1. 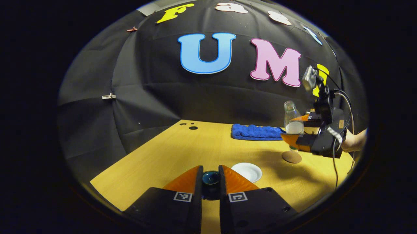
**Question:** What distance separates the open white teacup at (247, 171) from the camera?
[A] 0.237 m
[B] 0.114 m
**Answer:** [A] 0.237 m

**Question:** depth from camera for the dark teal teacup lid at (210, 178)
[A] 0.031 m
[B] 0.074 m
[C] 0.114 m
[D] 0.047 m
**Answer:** [C] 0.114 m

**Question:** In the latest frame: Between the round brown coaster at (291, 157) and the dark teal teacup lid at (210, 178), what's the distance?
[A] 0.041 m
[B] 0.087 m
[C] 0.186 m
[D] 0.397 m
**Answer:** [D] 0.397 m

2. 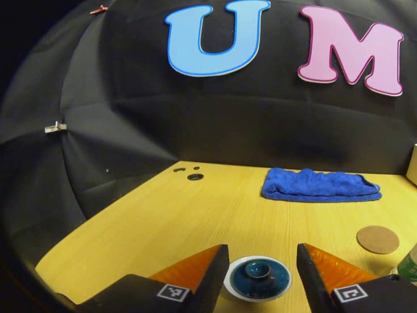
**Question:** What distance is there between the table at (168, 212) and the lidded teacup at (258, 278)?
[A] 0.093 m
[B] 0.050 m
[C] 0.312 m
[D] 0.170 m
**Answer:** [C] 0.312 m

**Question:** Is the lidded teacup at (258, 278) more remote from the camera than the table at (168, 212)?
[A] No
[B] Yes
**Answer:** [A] No

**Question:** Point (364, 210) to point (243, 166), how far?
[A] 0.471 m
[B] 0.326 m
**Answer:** [A] 0.471 m

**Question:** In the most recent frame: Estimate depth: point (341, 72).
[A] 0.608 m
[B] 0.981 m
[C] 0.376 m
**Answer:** [C] 0.376 m

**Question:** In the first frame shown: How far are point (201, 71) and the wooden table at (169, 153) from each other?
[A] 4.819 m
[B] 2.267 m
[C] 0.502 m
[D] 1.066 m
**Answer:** [C] 0.502 m

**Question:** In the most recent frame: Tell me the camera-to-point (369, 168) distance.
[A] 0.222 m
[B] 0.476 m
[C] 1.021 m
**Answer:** [B] 0.476 m

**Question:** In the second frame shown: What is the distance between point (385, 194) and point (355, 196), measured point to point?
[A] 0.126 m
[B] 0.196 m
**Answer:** [A] 0.126 m

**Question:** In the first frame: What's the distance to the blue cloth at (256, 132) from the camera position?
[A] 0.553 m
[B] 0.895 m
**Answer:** [A] 0.553 m

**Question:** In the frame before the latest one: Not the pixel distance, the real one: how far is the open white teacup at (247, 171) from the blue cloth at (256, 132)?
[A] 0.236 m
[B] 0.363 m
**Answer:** [B] 0.363 m

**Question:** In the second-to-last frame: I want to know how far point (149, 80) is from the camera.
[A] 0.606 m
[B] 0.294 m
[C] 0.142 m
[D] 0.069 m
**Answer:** [A] 0.606 m

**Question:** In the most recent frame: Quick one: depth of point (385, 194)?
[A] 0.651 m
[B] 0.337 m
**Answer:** [B] 0.337 m

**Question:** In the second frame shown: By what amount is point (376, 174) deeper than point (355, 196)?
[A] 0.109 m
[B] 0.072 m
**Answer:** [A] 0.109 m

